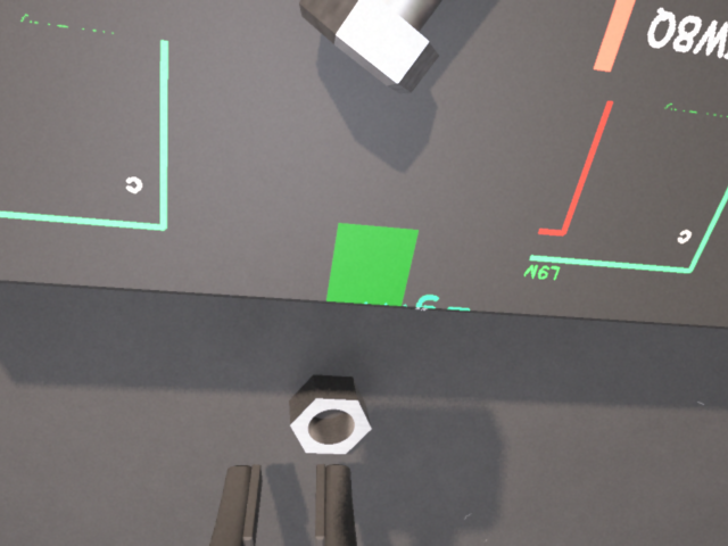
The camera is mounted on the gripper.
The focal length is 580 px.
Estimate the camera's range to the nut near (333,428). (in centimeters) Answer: 16.4 centimeters
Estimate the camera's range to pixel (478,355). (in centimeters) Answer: 16.4 centimeters
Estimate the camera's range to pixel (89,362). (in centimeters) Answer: 14.6 centimeters
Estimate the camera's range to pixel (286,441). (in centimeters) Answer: 16.9 centimeters
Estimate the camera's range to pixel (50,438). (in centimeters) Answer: 15.5 centimeters
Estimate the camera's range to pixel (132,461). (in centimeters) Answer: 16.4 centimeters
